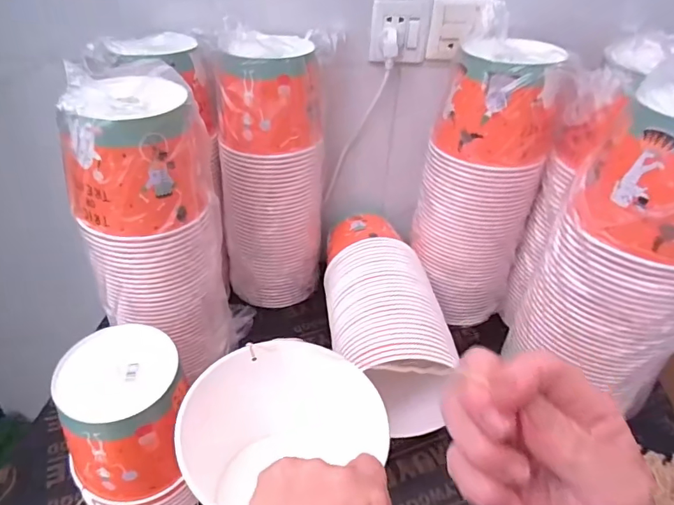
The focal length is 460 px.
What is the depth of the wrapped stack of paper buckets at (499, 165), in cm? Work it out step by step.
Opposite edges: (536, 40), (446, 322)
Real size ≈ 45.5 cm
Apparent size = sqrt((536 - 446)^2 + (322 - 40)^2) = 296 px
Distance from the camera = focal length * real size / apparent size = 460 * 45.5 / 296 = 70.7 cm
